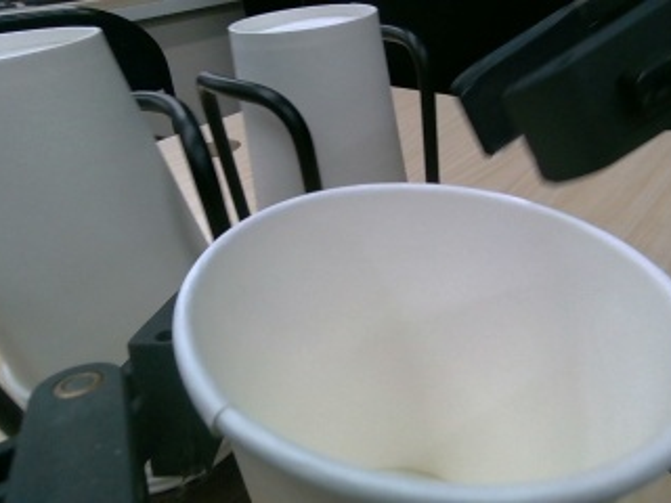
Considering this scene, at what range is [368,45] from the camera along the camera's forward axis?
158mm

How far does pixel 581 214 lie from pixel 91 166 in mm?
286

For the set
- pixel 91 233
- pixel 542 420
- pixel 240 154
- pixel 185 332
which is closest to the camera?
pixel 185 332

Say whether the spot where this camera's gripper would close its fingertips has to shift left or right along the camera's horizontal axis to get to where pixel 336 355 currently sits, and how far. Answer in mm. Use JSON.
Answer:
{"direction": "left", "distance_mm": 18}

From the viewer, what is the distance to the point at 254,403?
80 millimetres

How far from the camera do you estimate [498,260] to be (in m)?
0.091

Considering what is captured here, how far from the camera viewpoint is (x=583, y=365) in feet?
0.257

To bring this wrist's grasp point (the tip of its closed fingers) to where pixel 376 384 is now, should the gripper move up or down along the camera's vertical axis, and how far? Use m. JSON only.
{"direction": "down", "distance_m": 0.023}

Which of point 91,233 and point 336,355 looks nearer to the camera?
point 336,355

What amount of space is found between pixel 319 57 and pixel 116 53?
0.878m

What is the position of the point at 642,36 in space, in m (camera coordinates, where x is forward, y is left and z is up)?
(0.080, -0.057, 0.040)

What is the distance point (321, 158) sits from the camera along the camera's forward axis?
0.167m

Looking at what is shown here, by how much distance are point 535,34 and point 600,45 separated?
1.70 inches

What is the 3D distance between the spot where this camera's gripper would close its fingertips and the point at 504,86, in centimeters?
6.0

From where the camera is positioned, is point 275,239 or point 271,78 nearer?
point 275,239

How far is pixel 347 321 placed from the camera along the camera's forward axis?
97mm

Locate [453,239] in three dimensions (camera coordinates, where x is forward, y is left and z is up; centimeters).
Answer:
(9.4, -2.5, 0.2)

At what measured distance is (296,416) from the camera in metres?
0.091

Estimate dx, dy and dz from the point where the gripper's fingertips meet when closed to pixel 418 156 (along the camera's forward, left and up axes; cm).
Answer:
(29.1, -5.6, 9.3)

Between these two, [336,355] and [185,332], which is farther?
[336,355]

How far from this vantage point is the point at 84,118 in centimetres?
11.3

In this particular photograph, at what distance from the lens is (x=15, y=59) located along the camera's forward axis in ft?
0.331

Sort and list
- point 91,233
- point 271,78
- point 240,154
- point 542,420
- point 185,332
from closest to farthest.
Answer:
point 185,332 → point 542,420 → point 91,233 → point 271,78 → point 240,154

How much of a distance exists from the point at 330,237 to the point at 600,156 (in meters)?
0.057

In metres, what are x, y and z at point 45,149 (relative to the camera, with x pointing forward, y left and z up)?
(0.109, 0.066, 0.023)

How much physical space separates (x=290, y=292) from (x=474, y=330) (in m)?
0.040

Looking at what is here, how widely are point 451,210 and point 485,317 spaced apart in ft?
0.078
